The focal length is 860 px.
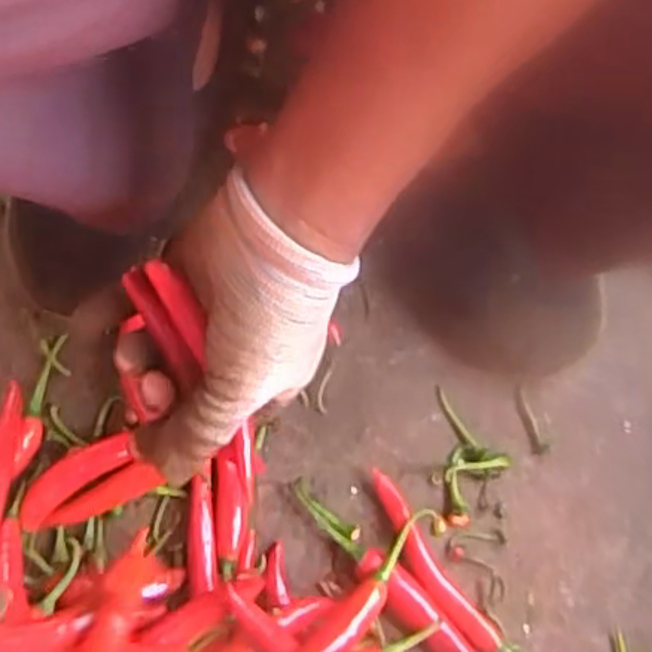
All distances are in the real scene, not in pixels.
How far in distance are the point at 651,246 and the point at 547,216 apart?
0.215 ft

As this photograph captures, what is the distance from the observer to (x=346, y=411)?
1.786 ft

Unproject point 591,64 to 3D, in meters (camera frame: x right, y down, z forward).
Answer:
(0.134, -0.133, 0.426)

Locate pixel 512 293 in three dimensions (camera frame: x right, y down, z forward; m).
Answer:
(0.109, -0.021, 0.512)

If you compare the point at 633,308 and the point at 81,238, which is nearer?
the point at 81,238

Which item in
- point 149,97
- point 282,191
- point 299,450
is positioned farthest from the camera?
point 299,450

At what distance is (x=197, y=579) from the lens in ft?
1.654

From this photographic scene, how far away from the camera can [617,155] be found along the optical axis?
0.426 metres

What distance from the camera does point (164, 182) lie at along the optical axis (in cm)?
42.4

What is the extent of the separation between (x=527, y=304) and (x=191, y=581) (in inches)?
9.70

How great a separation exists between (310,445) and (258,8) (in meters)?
0.277

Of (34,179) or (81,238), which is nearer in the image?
(34,179)

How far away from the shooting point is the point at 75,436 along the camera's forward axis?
0.528 m

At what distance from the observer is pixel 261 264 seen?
1.129ft

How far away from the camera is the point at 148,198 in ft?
1.349

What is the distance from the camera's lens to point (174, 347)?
40.4 centimetres

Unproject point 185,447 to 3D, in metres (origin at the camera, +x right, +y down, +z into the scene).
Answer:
(-0.061, 0.051, 0.382)

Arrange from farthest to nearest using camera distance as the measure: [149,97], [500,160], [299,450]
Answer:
[299,450] → [500,160] → [149,97]

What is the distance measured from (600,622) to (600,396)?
0.421ft

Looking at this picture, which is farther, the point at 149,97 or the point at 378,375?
the point at 378,375

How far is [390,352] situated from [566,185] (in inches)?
6.11

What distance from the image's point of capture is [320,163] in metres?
0.322

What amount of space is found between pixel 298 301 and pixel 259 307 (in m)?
0.016
